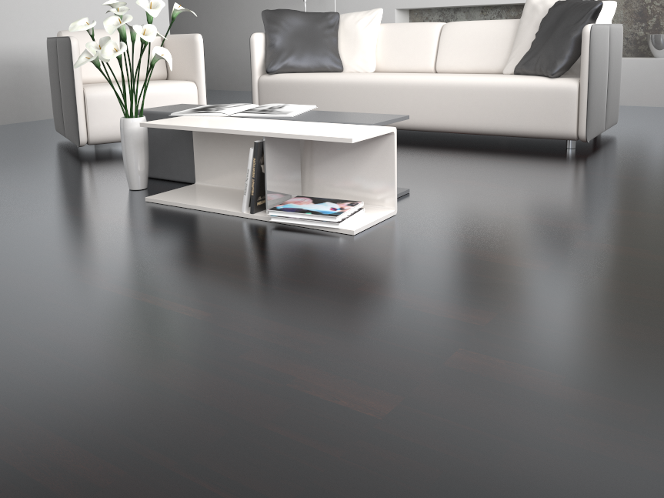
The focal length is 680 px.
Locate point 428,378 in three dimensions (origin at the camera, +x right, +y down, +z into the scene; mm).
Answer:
(181, 238, 1310)

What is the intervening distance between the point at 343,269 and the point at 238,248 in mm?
383

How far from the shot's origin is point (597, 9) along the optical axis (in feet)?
11.1

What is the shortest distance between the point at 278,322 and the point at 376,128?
0.97 metres

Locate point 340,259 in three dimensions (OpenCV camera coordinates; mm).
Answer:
(24, 27, 1972)

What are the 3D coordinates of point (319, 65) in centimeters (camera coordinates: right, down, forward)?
(-8, -125, 452)

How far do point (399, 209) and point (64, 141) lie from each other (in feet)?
9.00

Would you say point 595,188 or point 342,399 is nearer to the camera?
point 342,399

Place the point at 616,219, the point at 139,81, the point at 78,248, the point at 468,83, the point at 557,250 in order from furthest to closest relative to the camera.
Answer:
the point at 139,81 → the point at 468,83 → the point at 616,219 → the point at 78,248 → the point at 557,250

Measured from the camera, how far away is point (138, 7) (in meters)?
6.02

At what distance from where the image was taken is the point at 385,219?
7.71ft

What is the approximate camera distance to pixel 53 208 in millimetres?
2626

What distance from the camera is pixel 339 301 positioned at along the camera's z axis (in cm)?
167

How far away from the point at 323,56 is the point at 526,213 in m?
2.55

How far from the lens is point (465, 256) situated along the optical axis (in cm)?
197

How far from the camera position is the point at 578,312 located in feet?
5.17

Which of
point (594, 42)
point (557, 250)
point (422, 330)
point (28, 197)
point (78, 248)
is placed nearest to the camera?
point (422, 330)

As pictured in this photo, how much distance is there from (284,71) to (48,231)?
99.7 inches

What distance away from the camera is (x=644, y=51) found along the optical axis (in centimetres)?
554

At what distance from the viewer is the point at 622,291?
169 centimetres

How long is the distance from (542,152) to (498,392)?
2542mm

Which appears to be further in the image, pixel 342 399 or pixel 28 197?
pixel 28 197

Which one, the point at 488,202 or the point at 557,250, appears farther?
the point at 488,202
